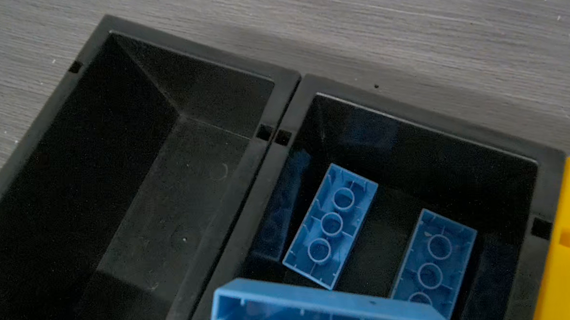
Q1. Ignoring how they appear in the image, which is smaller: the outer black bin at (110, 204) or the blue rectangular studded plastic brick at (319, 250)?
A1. blue rectangular studded plastic brick

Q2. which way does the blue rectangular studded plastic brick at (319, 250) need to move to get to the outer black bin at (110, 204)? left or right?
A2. left

